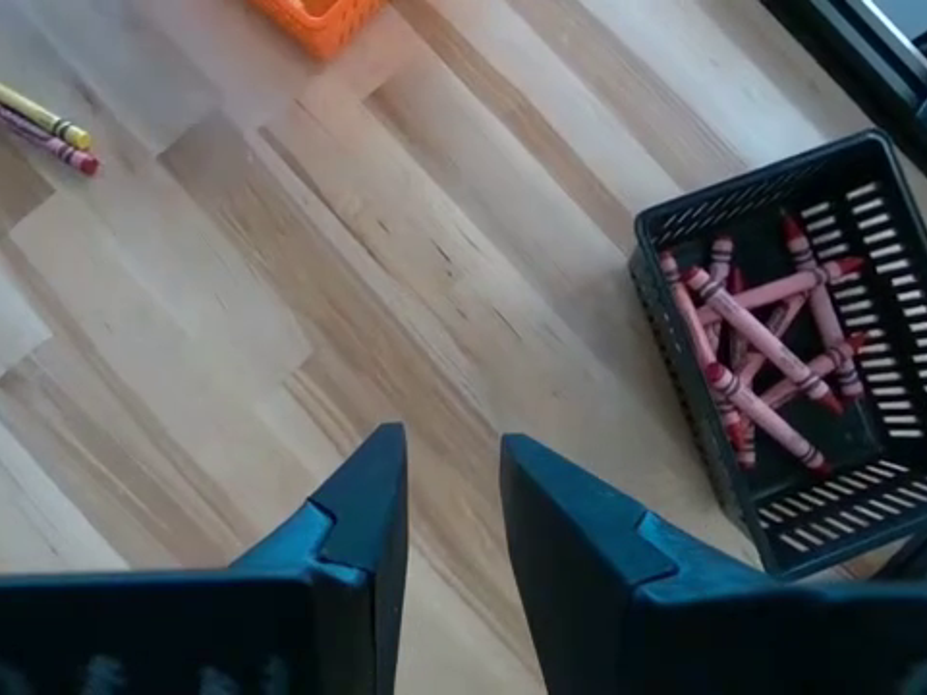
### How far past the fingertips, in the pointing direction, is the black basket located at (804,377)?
0.154 metres

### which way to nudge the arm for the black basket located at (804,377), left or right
right

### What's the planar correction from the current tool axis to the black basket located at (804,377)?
0.161 metres to the right, 0.051 metres down

